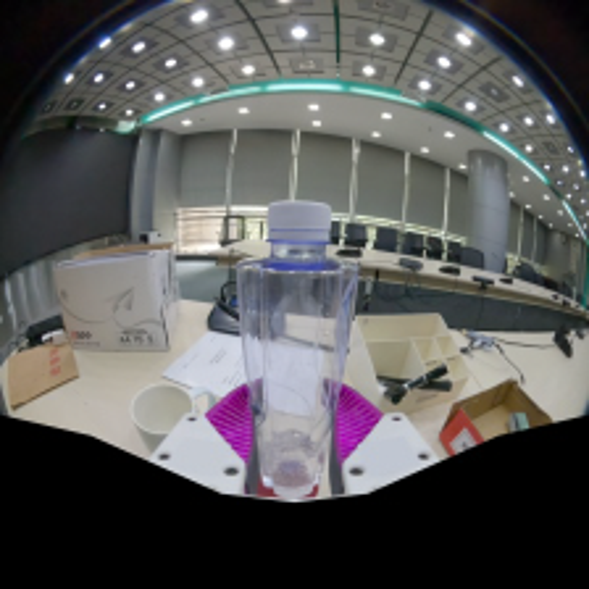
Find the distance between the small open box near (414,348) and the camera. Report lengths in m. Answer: 0.38 m.
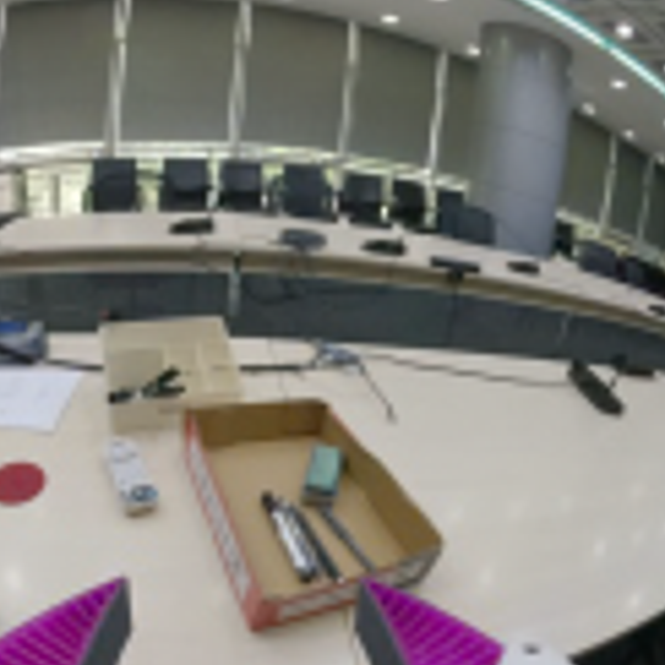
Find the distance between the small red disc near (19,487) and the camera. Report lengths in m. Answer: 0.52 m.
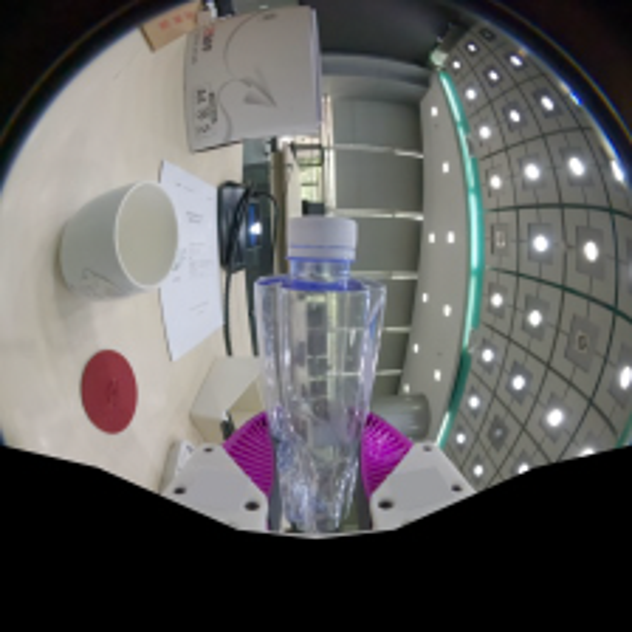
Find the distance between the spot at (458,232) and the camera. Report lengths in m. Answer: 3.25 m.
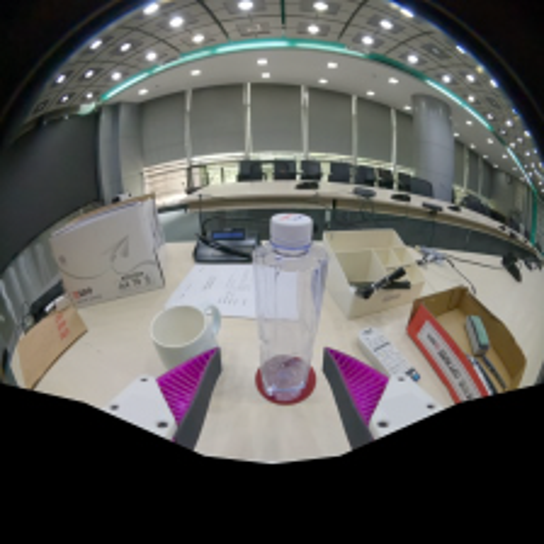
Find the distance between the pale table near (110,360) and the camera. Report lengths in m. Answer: 0.28 m.
